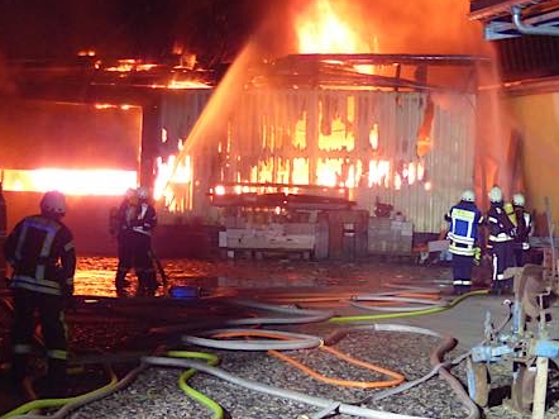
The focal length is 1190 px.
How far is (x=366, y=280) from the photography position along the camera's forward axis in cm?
1724

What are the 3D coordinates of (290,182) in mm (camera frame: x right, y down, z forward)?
(198, -489, 21906)

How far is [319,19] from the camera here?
1045 inches

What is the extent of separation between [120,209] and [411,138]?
308 inches

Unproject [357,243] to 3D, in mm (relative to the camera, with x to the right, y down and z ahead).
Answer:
(1336, 586, 20412)

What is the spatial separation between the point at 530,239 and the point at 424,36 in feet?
30.8

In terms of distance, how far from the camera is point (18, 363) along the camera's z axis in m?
9.15

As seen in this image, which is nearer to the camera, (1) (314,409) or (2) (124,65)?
(1) (314,409)

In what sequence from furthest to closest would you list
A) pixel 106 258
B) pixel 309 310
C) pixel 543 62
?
pixel 543 62
pixel 106 258
pixel 309 310

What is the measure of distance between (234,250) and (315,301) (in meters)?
6.16

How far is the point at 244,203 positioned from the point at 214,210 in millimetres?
1321

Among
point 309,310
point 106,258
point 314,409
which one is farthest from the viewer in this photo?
point 106,258

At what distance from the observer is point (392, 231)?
20.4 m

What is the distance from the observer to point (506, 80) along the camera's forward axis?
2253cm

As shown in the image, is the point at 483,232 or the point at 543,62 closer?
the point at 483,232

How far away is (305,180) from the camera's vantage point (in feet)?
71.9

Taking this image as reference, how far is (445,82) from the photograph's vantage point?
910 inches

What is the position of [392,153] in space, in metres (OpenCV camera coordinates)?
(2.08, -1.02, 21.83)

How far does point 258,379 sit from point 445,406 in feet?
5.44

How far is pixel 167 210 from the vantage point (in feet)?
71.6

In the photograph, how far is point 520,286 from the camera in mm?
8416

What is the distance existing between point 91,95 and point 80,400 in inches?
595

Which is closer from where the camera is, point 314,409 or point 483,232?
point 314,409
